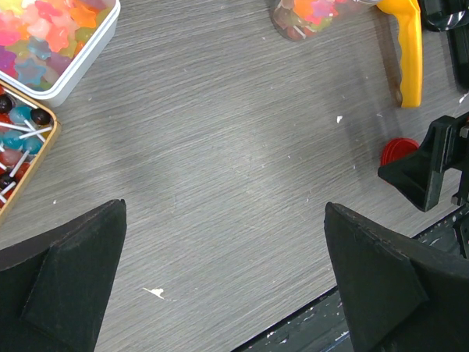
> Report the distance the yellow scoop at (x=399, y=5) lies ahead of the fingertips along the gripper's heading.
30.6 cm.
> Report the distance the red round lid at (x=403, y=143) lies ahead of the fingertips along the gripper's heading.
21.7 cm.
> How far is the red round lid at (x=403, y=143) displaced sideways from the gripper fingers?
22.6 cm right.
